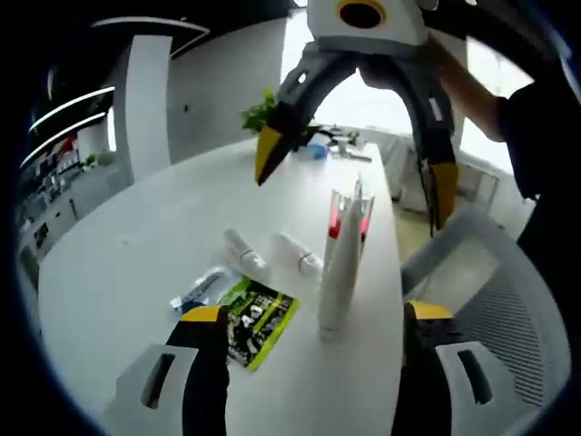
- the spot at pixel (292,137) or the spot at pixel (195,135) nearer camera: the spot at pixel (292,137)
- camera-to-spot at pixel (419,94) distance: 97 millimetres
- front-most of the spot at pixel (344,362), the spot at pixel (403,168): the spot at pixel (344,362)
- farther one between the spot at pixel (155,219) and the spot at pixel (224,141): the spot at pixel (224,141)
